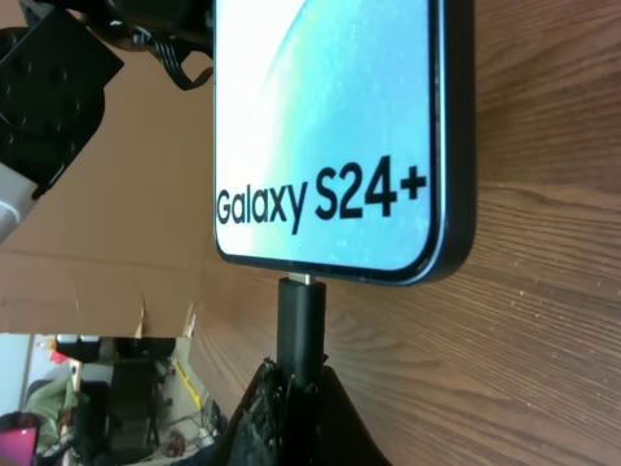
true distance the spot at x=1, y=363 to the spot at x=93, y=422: 95 cm
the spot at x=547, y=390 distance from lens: 30 cm
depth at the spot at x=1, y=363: 336 cm
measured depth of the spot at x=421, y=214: 6 cm
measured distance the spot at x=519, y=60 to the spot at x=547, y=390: 26 cm
